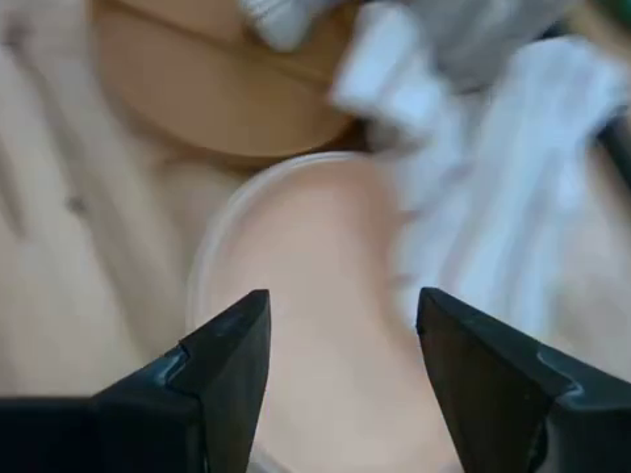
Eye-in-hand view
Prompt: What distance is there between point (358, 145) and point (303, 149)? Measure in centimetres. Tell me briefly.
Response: Close to 4.2 centimetres.

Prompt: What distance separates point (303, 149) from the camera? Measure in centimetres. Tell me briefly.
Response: Close to 28.3 centimetres.

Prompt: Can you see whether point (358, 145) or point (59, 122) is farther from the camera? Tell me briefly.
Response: Point (358, 145) is the more distant one.

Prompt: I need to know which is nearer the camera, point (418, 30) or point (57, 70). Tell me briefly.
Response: Point (57, 70), by the look of it.

